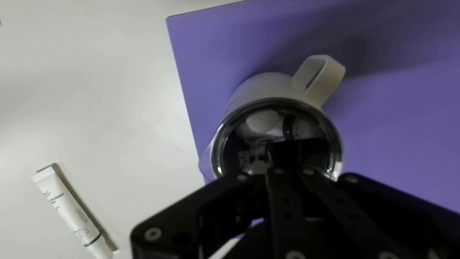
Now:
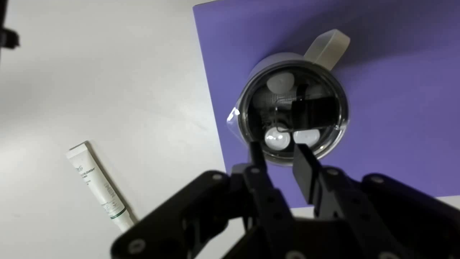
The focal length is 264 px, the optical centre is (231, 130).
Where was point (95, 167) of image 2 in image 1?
[64, 192]
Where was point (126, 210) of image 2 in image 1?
[102, 236]
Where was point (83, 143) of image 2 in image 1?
[50, 165]
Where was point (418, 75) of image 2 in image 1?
[421, 97]
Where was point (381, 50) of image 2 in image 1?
[380, 70]
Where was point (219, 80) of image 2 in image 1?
[198, 100]
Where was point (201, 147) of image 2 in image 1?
[181, 171]
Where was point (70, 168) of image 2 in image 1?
[36, 193]
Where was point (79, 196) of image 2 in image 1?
[50, 220]
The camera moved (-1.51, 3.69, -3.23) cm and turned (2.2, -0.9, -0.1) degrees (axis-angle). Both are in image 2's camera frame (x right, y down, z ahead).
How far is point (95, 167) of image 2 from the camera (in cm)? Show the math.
In image 1: (64, 192)
Lens distortion: small
Without the rotation = (64, 192) rotated by (-2.2, 0.9, 0.1) degrees = (68, 202)
Parallax in y = 202 - 167 = 35 px
Pixels from centre = 202 - 130 = 72 px
Depth = (focal length × move down - pixels from centre × move ahead) / parallax = (264 × 3.69 - 72 × (-3.23)) / 35 = (974.16 - (-232.56)) / 35 = 1206.72 / 35 = 34.5 cm
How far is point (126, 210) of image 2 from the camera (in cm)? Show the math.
In image 1: (102, 236)
Lens distortion: small
Without the rotation = (102, 236) rotated by (-2.2, 0.9, 0.1) degrees = (105, 247)
Parallax in y = 247 - 210 = 37 px
Pixels from centre = 247 - 130 = 117 px
Depth = (focal length × move down - pixels from centre × move ahead) / parallax = (264 × 3.69 - 117 × (-3.23)) / 37 = (974.16 - (-377.91)) / 37 = 1352.07 / 37 = 36.5 cm
